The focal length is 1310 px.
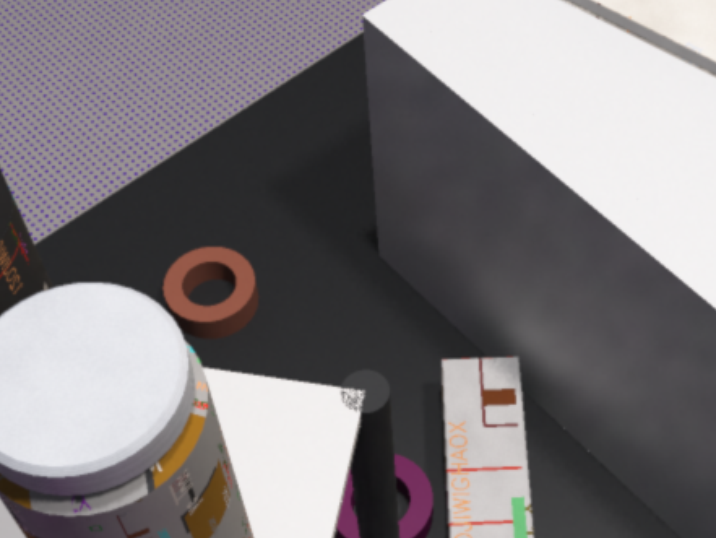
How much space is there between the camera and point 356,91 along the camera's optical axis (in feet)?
2.922

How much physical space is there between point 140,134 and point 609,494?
43.99 inches

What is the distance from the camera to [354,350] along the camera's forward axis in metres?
0.774

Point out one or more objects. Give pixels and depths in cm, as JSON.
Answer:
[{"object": "jar", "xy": [112, 465], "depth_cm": 34.0}]

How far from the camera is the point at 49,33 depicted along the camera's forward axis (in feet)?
5.956

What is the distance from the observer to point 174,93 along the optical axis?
5.718 ft

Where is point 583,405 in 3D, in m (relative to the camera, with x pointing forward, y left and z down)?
(0.698, -0.122, 0.074)

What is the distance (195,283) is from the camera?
0.804 metres

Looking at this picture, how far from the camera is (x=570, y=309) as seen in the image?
64.6 centimetres

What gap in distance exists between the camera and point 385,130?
0.701 meters

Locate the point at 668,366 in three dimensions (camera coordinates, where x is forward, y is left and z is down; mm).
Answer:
(599, -144, 45)

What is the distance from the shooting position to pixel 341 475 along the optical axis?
0.489 m
